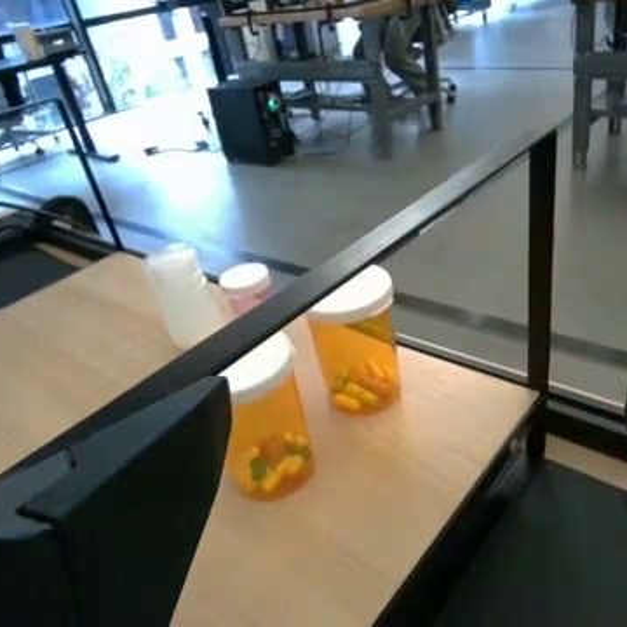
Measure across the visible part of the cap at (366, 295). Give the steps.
Physical span ≈ 3.7 cm
Endpoints: (329, 322), (391, 277)
Span in pixels = √((391 − 329)² + (322 − 277)²) = 77 px
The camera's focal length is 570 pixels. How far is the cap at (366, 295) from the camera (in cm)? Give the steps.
Distance = focal length × physical span / span in pixels = 570 × 3.7 / 77 = 27.4 cm
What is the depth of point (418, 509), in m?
0.239
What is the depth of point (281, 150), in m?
3.718
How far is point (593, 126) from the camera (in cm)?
347.7
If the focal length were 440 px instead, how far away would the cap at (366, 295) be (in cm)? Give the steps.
Distance = focal length × physical span / span in pixels = 440 × 3.7 / 77 = 21.1 cm
